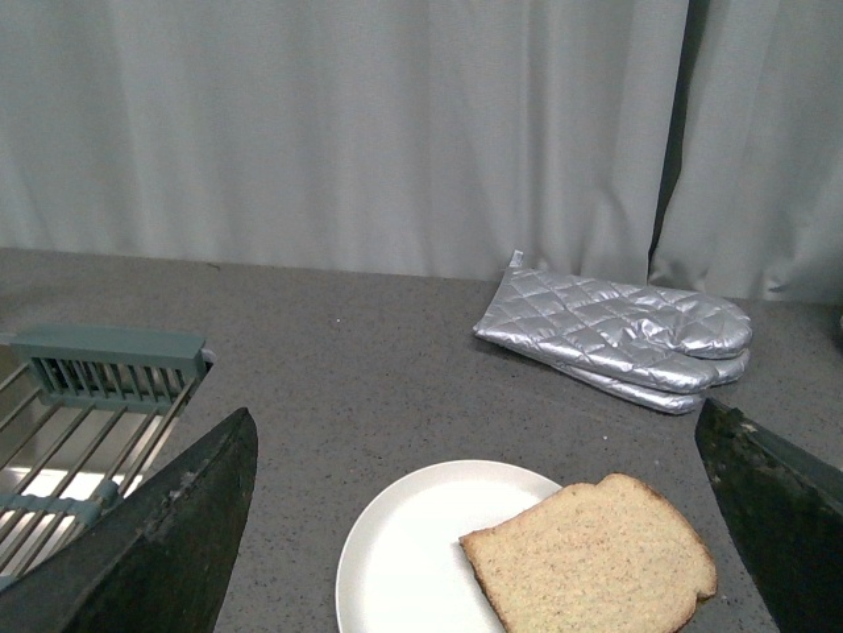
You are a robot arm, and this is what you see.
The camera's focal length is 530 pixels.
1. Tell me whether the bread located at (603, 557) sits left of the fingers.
No.
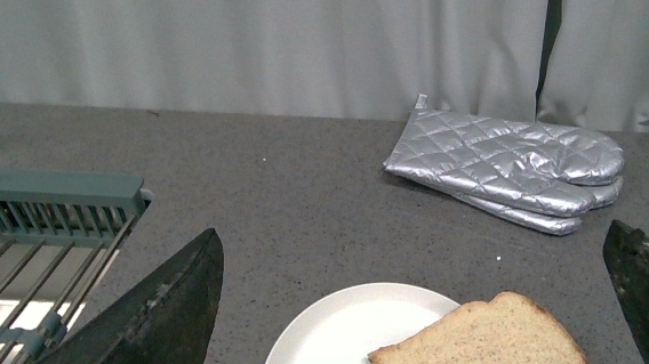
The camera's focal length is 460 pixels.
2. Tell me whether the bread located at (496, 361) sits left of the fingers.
No.
